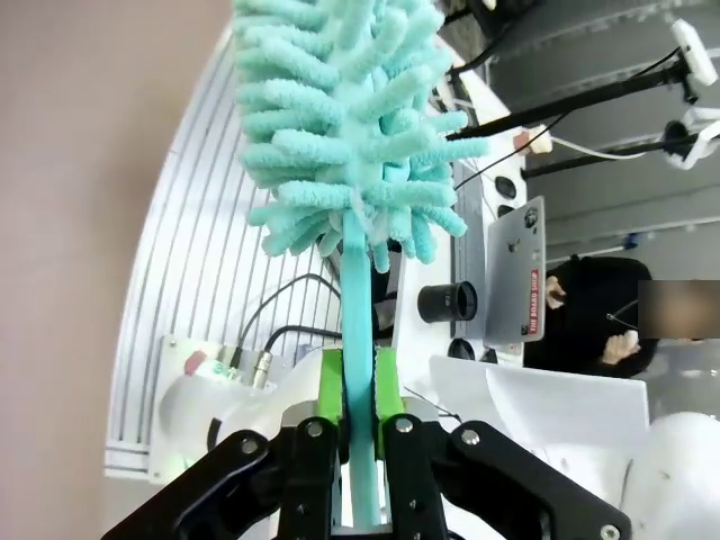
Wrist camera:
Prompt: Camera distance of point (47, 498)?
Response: approx. 12.3 inches

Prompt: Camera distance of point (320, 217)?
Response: approx. 5.0 inches

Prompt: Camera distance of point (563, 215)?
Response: approx. 102.0 inches

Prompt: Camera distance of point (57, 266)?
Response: approx. 14.4 inches

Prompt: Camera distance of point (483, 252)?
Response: approx. 40.7 inches

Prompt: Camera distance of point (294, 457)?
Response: approx. 3.9 inches

